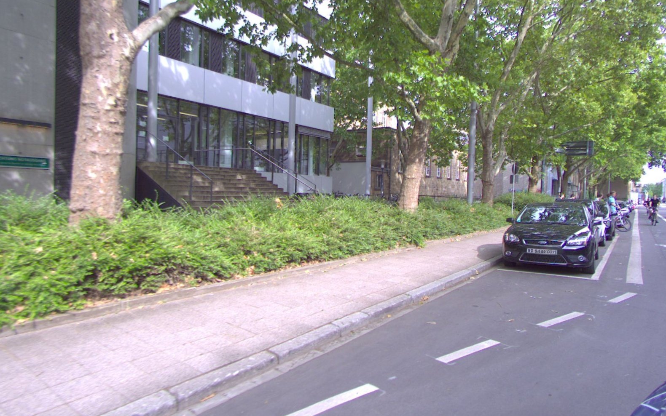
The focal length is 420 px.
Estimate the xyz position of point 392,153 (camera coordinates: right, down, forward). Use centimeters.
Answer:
(601, -535, 4256)

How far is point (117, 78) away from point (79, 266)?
2159mm

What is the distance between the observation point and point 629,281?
25.4 feet

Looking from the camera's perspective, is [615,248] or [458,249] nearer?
[458,249]

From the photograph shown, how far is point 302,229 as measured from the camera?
8.09 m

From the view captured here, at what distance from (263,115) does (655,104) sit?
73.0ft

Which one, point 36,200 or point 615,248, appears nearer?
point 36,200

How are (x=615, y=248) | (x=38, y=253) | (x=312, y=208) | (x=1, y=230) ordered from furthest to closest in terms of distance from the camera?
(x=615, y=248) > (x=312, y=208) > (x=1, y=230) > (x=38, y=253)

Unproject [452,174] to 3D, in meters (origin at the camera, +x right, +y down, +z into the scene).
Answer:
(16.02, -4.45, 57.01)

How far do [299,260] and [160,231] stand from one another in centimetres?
274

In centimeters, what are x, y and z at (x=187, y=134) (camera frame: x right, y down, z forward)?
(-1057, -518, 2994)

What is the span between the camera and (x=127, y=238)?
4904 millimetres

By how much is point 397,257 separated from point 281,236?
121 inches

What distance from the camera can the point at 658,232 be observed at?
63.6 ft

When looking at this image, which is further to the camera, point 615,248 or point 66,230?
point 615,248

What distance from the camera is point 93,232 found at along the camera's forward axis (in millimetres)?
4788

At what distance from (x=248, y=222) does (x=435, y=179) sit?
46.9 m

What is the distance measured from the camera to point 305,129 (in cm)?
2733

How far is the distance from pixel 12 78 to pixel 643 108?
29280 mm

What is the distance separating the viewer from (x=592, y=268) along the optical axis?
876 cm

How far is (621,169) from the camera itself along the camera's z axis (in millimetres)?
77776

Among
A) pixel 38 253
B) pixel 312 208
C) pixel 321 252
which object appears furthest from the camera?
pixel 312 208

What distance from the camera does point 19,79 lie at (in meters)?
10.3
